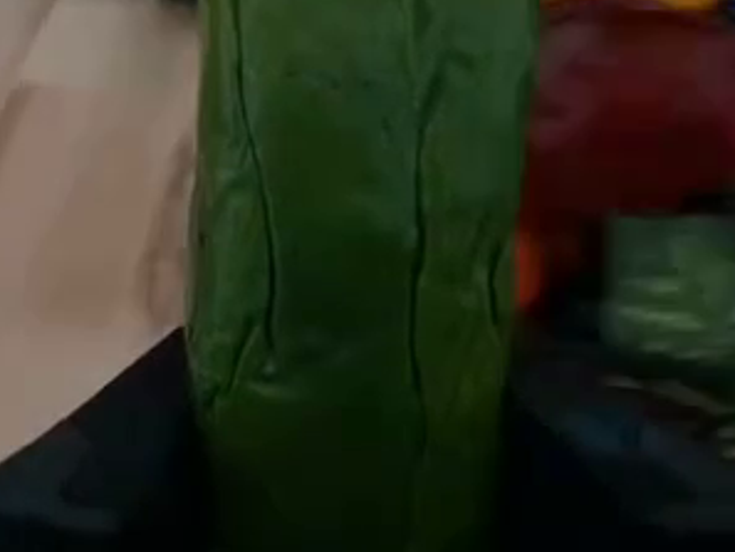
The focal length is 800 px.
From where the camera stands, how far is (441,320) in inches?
3.06

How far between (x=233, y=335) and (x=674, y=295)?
19.9 cm

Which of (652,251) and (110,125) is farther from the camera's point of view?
(110,125)

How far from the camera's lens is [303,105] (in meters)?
0.072

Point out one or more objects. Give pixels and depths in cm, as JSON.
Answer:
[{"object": "cucumber", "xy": [350, 194], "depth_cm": 7.3}]

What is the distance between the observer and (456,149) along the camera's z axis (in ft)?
0.248

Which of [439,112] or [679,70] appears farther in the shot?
[679,70]

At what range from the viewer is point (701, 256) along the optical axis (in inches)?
9.87

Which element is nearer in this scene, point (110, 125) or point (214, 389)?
point (214, 389)

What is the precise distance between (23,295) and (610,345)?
0.254 m

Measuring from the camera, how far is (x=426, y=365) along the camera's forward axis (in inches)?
3.08

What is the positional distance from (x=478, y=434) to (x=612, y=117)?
7.36 inches

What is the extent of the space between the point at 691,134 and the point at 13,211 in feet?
0.999

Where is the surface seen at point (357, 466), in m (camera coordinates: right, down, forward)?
(-0.001, 0.019, 0.080)

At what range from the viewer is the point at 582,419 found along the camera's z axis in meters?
0.079

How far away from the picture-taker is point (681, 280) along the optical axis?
24.8 cm

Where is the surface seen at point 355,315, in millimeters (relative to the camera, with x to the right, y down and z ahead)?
(-1, 4, 76)

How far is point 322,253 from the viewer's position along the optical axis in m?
0.074
